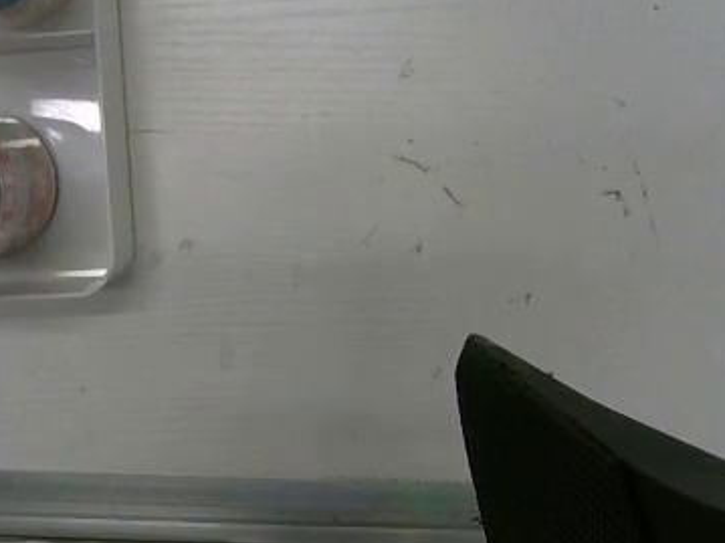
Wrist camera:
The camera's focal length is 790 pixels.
1. Camera distance of pixel (637, 441)? Use a full sentence.
The camera sees pixel (637, 441) at a depth of 3.9 in.
2. What's the z-distance of pixel (293, 441) from the camera? Use a full sentence.
Pixel (293, 441) appears at a camera distance of 13.9 in.
3. What's the camera depth reading for pixel (164, 398)? Use a full sentence.
From the lens, pixel (164, 398) is about 13.6 in away.
4. Looking at this photo, is pixel (475, 380) or pixel (235, 336) farther from where the picture was taken? Use a full sentence.
Of pixel (475, 380) and pixel (235, 336), the more distant from the viewpoint is pixel (235, 336).
5. how far is pixel (235, 336) from pixel (620, 330) in real life
Use a full sentence.
The distance of pixel (620, 330) from pixel (235, 336) is about 6.5 in.
6. How much distance separates the camera from pixel (620, 330)? Use a full sentence.
The distance from the camera to pixel (620, 330) is 13.9 in.
7. how far away is pixel (465, 330) from the camera in this shot
Use a full sentence.
The z-distance from the camera to pixel (465, 330) is 13.8 in.
8. What distance separates pixel (164, 398) from pixel (637, 441)? Use a full sentence.
The straight-line distance between pixel (164, 398) and pixel (637, 441) is 10.9 in.
